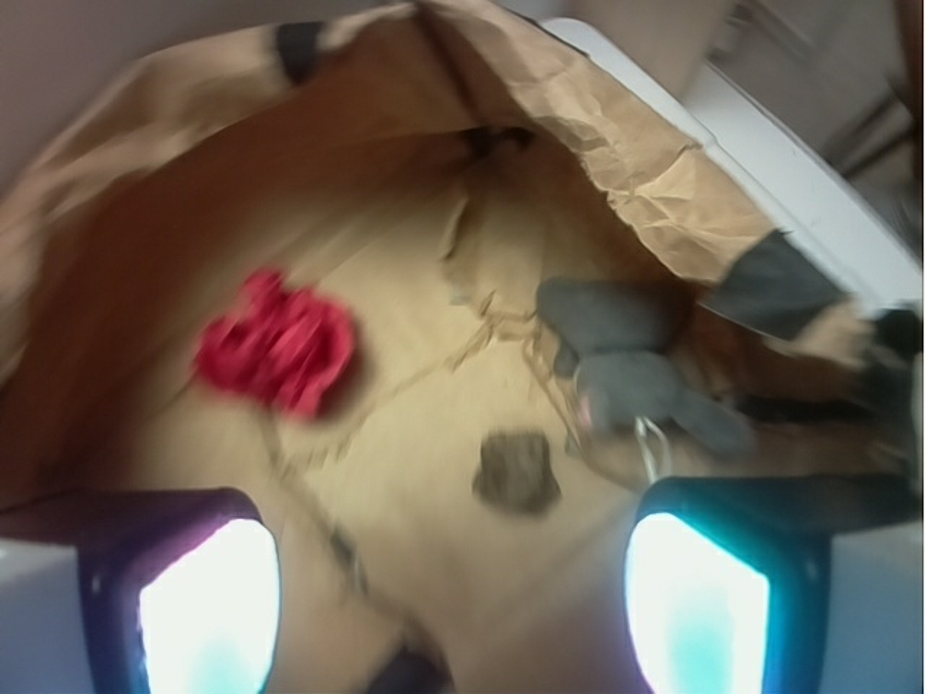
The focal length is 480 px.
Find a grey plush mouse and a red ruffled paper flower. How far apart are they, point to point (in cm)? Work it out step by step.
Grey plush mouse: pixel (625, 386), depth ≈ 15.8 cm
Red ruffled paper flower: pixel (281, 353), depth ≈ 17.7 cm
Gap across the image ≈ 12.1 cm
Depth gap = 17.7 - 15.8 = 1.9 cm
Total distance = sqrt(gap across the image^2 + depth gap^2) = sqrt(12.1^2 + 1.9^2) = 12.2 cm
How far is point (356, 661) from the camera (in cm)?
17.8
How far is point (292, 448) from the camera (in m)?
0.20
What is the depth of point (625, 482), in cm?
18.4
